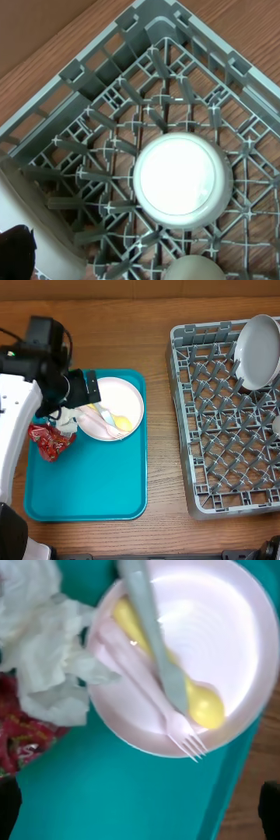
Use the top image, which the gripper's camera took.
Let's figure out how wide the white bowl at (182, 181) is. In m, please.
Looks like 0.106 m.

Range to the white bowl at (182, 181) (m)?
Somewhere near 0.300 m.

